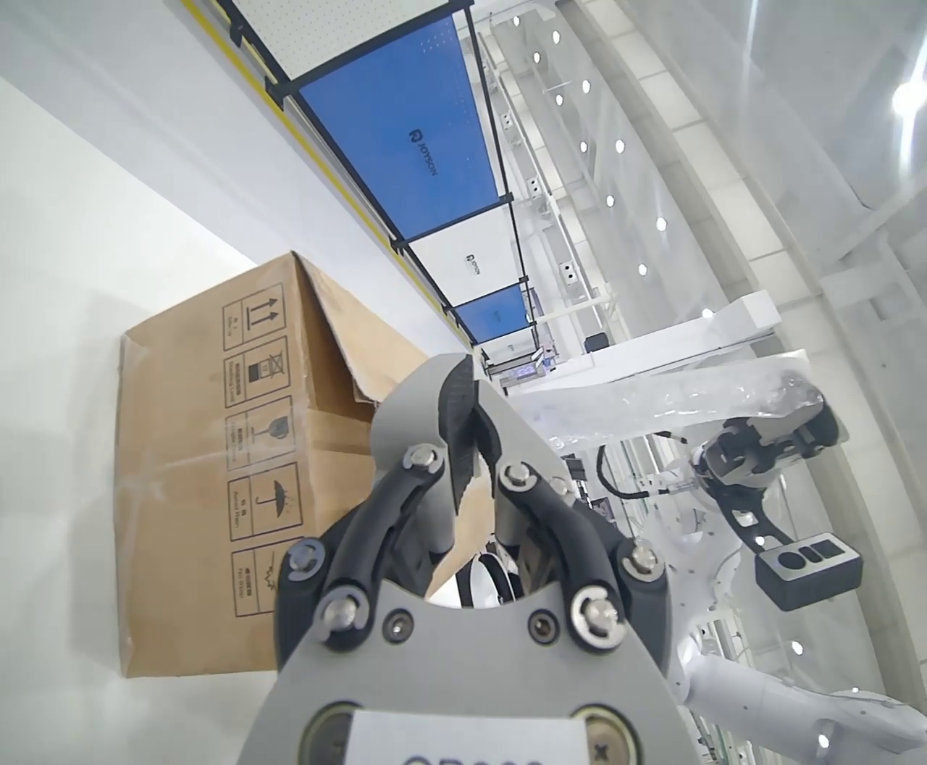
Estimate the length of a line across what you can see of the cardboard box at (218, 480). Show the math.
Actual size ≈ 26.3 cm
Edge pixels: (137, 675), (309, 265)
Size in the image = sqrt((309 - 137)^2 + (675 - 265)^2) = 445 px
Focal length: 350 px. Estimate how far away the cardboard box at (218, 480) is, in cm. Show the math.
Distance = focal length * actual size / size in the image = 350 * 26.3 / 445 = 20.7 cm
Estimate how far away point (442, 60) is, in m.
1.922
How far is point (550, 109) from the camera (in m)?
7.965
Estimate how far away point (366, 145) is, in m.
2.303
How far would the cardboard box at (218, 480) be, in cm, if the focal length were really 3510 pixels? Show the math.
Distance = focal length * actual size / size in the image = 3510 * 26.3 / 445 = 207.4 cm
